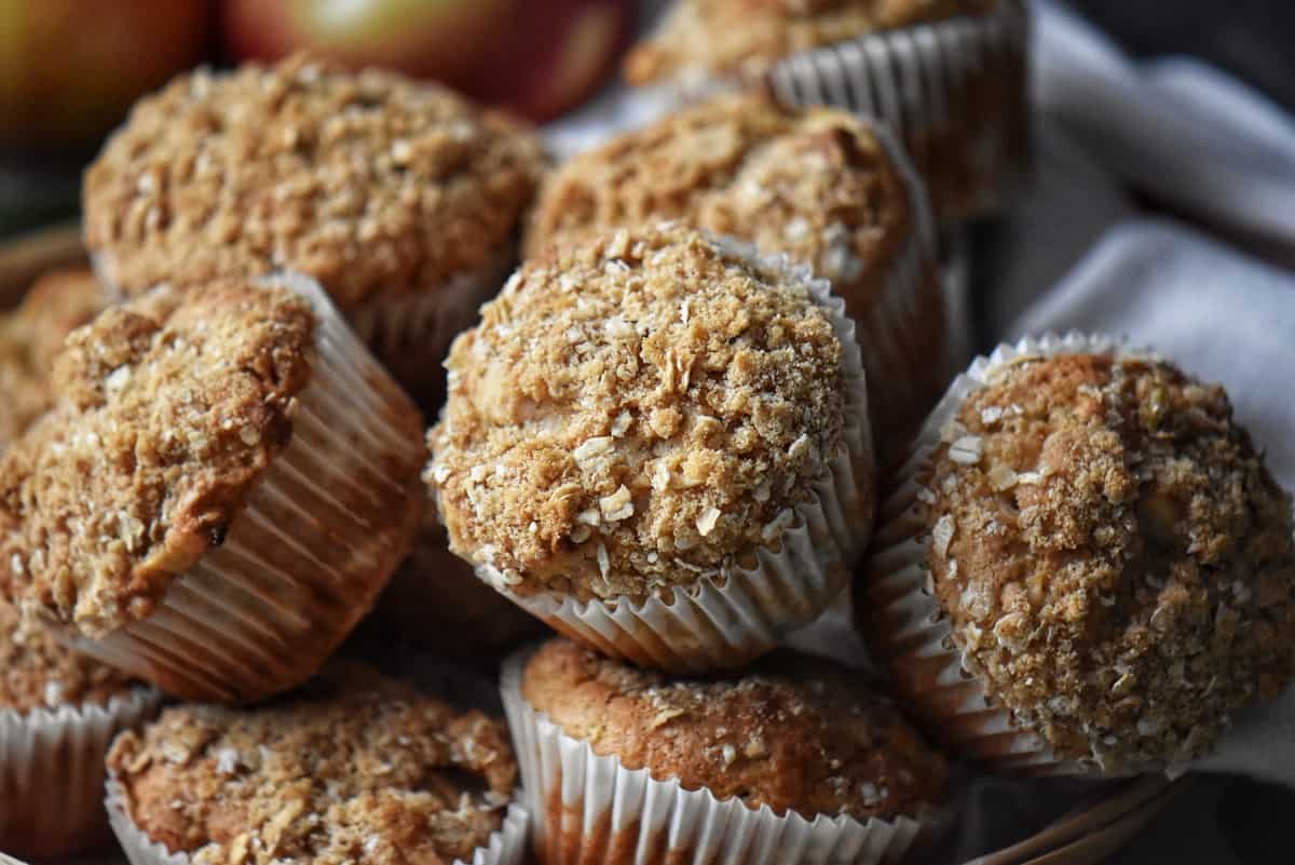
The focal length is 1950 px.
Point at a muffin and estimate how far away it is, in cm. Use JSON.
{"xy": [319, 196], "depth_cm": 32.2}
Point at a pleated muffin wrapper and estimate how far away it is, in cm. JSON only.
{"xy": [921, 612], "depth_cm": 28.1}
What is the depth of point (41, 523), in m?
0.29
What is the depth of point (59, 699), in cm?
30.3
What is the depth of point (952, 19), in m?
0.38
